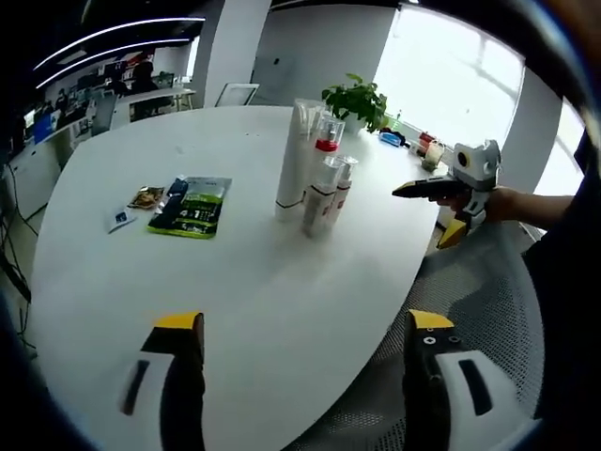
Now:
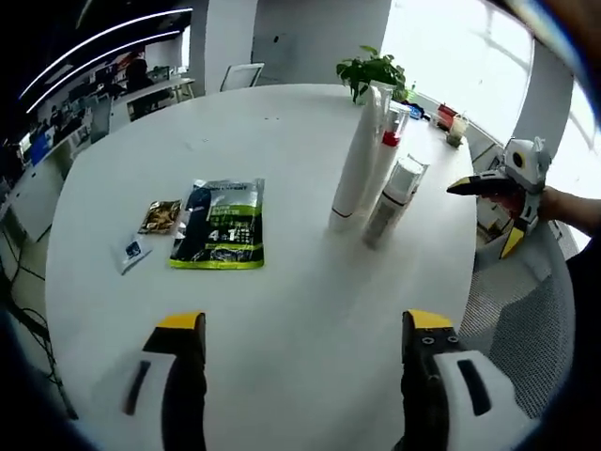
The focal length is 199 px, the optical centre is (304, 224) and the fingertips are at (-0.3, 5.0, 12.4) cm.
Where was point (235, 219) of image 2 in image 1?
[202, 204]
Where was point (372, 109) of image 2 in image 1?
[298, 117]
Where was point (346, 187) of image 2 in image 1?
[284, 182]
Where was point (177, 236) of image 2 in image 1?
[156, 211]
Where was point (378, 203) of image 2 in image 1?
[308, 195]
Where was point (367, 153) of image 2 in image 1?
[296, 153]
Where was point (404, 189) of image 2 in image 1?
[327, 182]
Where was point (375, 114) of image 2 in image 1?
[301, 121]
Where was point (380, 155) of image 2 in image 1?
[316, 158]
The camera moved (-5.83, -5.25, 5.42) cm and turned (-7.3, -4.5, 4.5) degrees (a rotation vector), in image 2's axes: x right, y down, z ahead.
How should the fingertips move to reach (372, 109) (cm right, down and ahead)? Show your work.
Match in image 1: (298, 117)
Lens distortion: too large to triangulate
Estimated depth ~ 13.8 cm
Right of the camera ~ 5.6 cm
Down from the camera ~ -9.6 cm
Offset = (right, down, depth) - fingertips = (5.6, -9.6, 13.8) - (-0.3, 5.0, 12.4) = (5.9, -14.6, 1.4) cm
If I closed now, would that point be between the fingertips? no
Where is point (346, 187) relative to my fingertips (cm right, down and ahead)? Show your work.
Match in image 1: (284, 182)
Lens distortion: small
With the camera's turn undone = (284, 182) rotated by (7.3, 4.5, -4.5) degrees = (295, 156)
Disparity in x = 295 - 346 = -51 px
Pixels from centre = 295 - 304 = -9 px
Depth = (focal length * move right - pixels from centre * move ahead) / disparity = (199 * (-5.83) - (-9) * 5.42) / (-51) = (-1160.17 - (-48.78)) / (-51) = -1111.39 / (-51) = 21.8 cm
Right of the camera ~ 4.8 cm
Down from the camera ~ -4.2 cm
Offset = (right, down, depth) - fingertips = (4.8, -4.2, 21.8) - (-0.3, 5.0, 12.4) = (5.1, -9.2, 9.4) cm
If I closed now, would that point be between the fingertips? no
